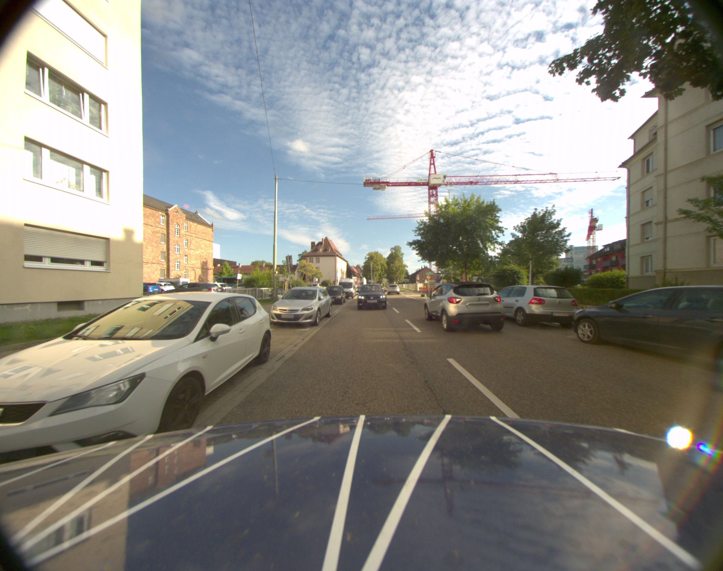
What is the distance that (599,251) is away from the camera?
230ft

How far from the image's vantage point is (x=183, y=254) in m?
58.5

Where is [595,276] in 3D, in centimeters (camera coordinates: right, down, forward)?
(2729, -138, 2982)

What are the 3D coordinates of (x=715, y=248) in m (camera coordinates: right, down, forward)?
(18.94, -2.15, 13.62)

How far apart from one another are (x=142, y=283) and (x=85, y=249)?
97.4 inches

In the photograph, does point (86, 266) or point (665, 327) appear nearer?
point (665, 327)

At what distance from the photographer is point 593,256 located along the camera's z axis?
74134 millimetres

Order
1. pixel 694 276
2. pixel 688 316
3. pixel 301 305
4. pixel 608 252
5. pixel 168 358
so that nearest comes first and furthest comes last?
1. pixel 168 358
2. pixel 688 316
3. pixel 301 305
4. pixel 694 276
5. pixel 608 252

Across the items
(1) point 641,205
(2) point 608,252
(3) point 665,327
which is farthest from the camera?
(2) point 608,252

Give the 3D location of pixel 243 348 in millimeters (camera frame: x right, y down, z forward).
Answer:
(-1923, 974, 4102)

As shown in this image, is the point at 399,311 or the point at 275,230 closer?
the point at 399,311

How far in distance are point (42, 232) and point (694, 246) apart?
98.4ft

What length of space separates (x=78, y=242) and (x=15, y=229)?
1.72m

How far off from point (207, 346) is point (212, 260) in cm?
7695

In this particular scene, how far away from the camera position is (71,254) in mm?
9305

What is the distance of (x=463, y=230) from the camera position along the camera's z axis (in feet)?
79.9

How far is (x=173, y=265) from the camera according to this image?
56.0m

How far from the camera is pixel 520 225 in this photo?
16.7 m

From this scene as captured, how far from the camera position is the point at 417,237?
27.1 metres

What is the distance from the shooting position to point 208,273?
221 ft

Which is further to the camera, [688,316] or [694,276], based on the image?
[694,276]

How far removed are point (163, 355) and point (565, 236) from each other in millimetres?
19326

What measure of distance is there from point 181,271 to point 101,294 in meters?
57.1
